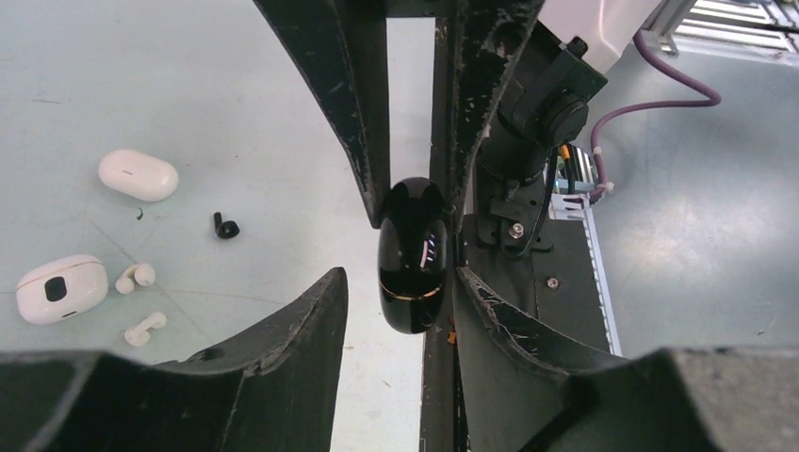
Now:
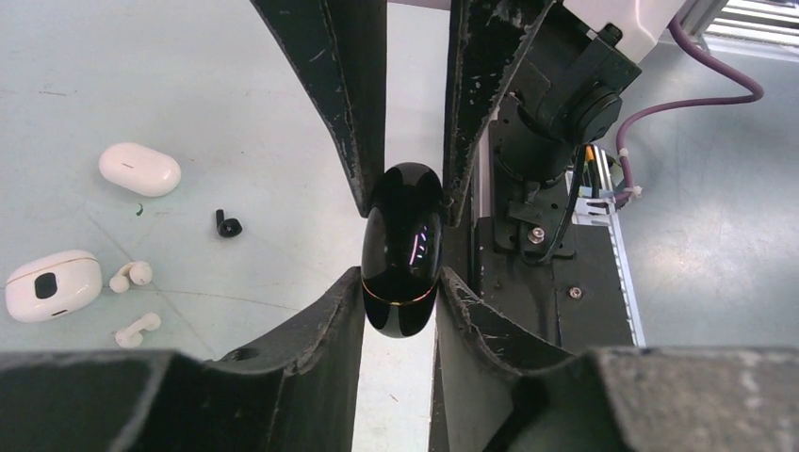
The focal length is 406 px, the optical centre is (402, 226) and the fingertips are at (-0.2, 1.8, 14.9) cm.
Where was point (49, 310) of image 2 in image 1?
[59, 312]
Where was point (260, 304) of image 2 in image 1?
[259, 301]
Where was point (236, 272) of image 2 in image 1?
[235, 271]
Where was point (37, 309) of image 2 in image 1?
[48, 311]
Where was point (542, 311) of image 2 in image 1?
[522, 300]
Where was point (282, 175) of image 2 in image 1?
[275, 178]
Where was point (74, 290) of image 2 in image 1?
[83, 292]
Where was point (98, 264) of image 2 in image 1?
[104, 267]
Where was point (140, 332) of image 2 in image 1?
[148, 331]
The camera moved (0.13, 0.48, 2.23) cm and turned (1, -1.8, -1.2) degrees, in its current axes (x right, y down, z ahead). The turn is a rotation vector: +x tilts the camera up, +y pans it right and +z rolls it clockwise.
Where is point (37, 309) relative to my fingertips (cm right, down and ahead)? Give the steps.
In image 1: (48, 311)
Lens distortion: small
Corrected for the turn = (48, 311) rotated by (-1, 1.8, 1.2) degrees = (67, 309)
Parallax in x = 67 − 37 = 30 px
Pixels from centre = 67 − 402 = -335 px
Depth = (focal length × move right − pixels from centre × move ahead) / parallax = (406 × 0.13 − (-335) × 2.23) / 30 = (52.78 − (-747.05)) / 30 = 799.83 / 30 = 26.7 cm
Right of the camera ≈ -24.3 cm
Down from the camera ≈ 5.5 cm
Offset = (right, down, depth) − fingertips = (-24.3, 5.5, 26.7) − (-0.2, 1.8, 14.9) = (-24.1, 3.7, 11.8) cm
Would closing now pinch that exact spot? no
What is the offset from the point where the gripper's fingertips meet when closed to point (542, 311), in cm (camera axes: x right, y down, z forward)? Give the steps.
In image 1: (522, 300)
Lens distortion: small
Corrected for the turn = (522, 300) rotated by (-1, 1.8, 1.2) degrees = (535, 311)
Parallax in x = 535 − 542 = -7 px, too small to triangulate
Estimated depth ≈ 31.5 cm
Right of the camera = (x − centre x) × depth / focal length = (542 − 402) × 31.5 / 406 = 10.9 cm
Down from the camera = (y − centre y) × depth / focal length = (311 − 226) × 31.5 / 406 = 6.6 cm
Offset = (right, down, depth) − fingertips = (10.9, 6.6, 31.5) − (-0.2, 1.8, 14.9) = (11.1, 4.8, 16.6) cm
Would closing now pinch that exact spot? no
